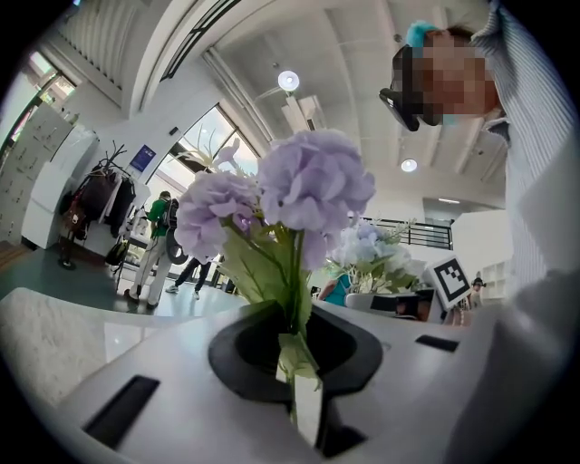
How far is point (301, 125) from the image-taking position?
141.79 inches

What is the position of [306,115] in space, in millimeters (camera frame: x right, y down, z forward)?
(518, -3432, 3322)

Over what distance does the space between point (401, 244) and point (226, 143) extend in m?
6.340

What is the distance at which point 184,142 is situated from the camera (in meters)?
2.321

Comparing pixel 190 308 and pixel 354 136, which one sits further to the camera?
pixel 354 136

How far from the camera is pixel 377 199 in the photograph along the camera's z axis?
4.830m

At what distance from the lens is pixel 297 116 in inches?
131.42

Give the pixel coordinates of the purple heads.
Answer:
(304,186)

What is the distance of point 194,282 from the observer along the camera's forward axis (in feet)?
9.692

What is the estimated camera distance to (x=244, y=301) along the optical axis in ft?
10.797

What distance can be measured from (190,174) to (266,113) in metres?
3.144

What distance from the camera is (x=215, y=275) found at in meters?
3.530

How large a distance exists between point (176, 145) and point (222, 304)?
354.7cm

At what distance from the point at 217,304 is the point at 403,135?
7.352 metres

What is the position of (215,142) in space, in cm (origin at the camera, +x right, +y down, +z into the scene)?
(-196.5, -237.2, 302.0)

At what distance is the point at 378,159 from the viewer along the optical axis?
4802 millimetres

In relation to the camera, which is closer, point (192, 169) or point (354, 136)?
point (192, 169)
